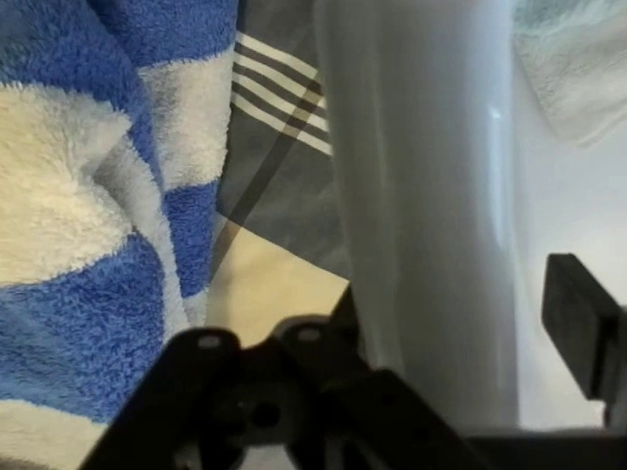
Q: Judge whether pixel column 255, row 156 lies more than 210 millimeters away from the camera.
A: yes
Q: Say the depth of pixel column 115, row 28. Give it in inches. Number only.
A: 10.5
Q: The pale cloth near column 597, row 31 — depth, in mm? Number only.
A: 307
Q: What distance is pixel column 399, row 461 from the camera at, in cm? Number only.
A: 8.4
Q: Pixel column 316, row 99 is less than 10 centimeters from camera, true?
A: no
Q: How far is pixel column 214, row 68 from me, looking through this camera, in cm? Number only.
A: 29.1
